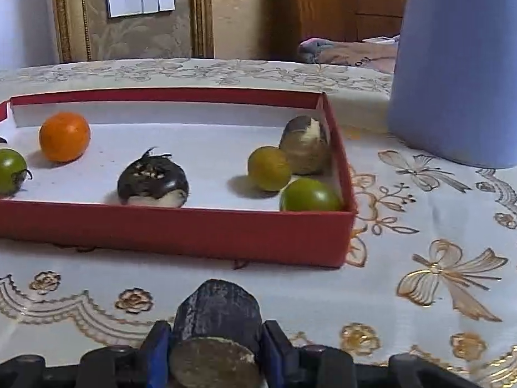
In this photo, of the box at (209, 129) and the yellow fruit at (268, 164), the one closer to the camera is the yellow fruit.
The yellow fruit at (268, 164) is approximately 27 mm in width.
The blue kettle at (471, 84) has a depth from the camera of 276 mm.
